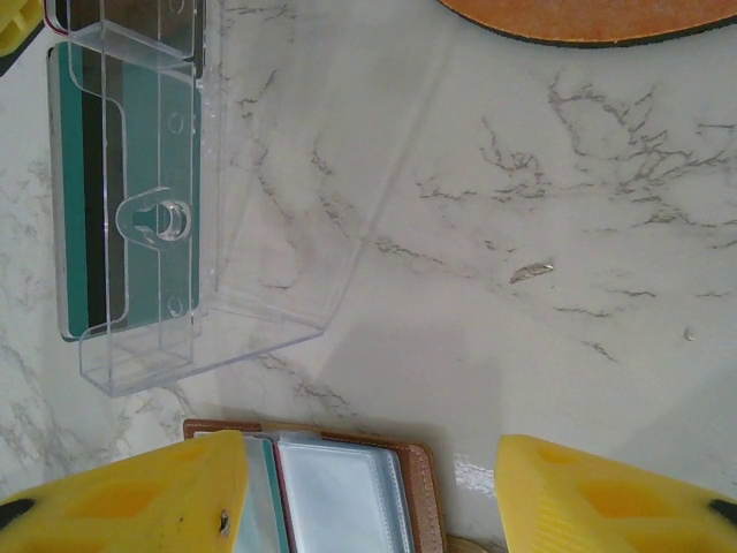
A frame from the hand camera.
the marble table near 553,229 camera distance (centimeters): 15.0
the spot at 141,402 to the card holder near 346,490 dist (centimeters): 18.4
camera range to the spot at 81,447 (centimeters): 36.5
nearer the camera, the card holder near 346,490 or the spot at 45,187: card holder near 346,490
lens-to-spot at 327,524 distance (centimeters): 20.3
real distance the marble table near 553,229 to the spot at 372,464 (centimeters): 11.5
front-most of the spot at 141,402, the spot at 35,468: spot at 141,402
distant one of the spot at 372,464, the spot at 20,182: spot at 20,182
